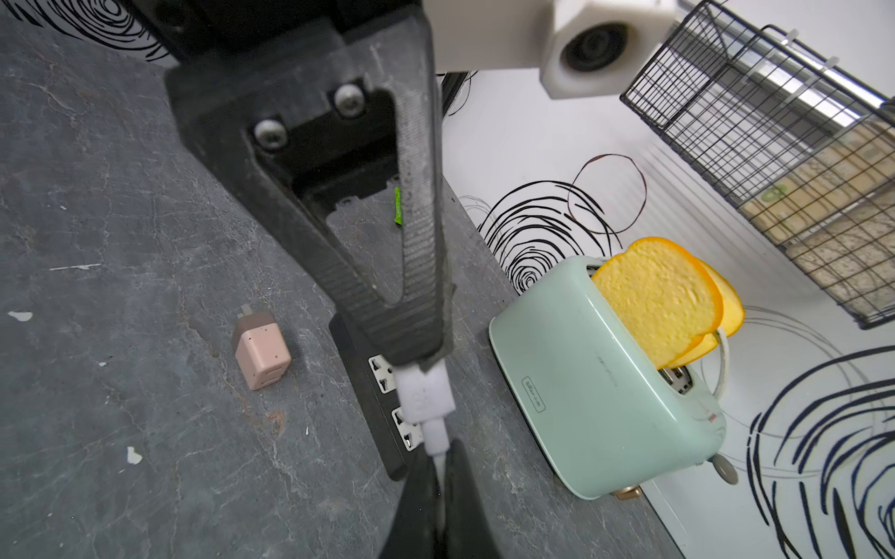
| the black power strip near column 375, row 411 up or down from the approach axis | down |
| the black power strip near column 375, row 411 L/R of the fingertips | left |
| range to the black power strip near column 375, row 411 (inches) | 10.9 |
